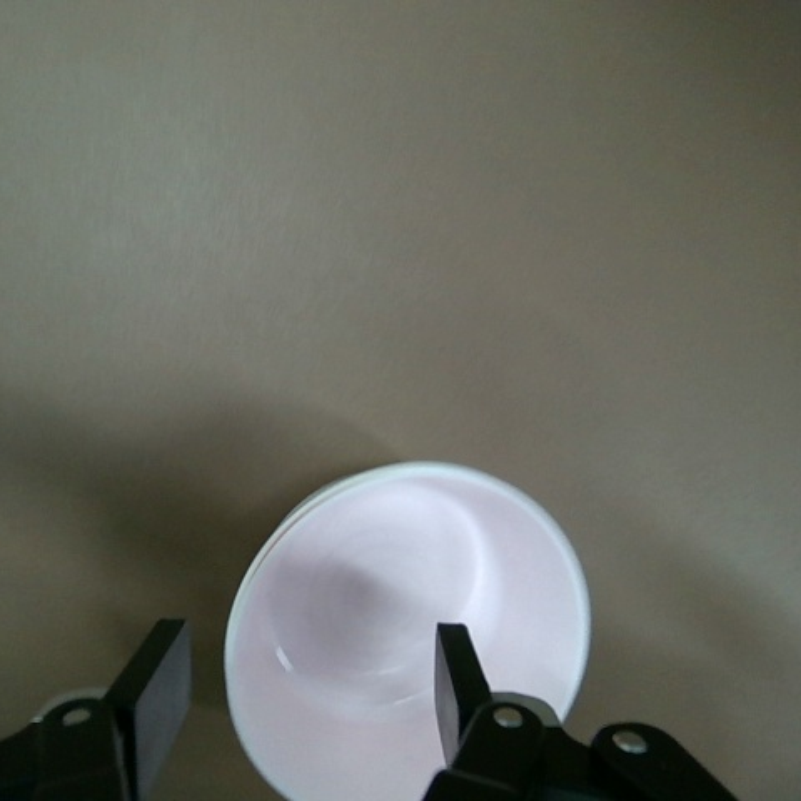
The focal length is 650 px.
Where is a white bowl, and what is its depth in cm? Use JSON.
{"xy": [411, 546], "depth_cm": 23.8}
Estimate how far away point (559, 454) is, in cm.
26.1
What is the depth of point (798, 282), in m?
0.28
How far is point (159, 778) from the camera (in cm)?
24.0
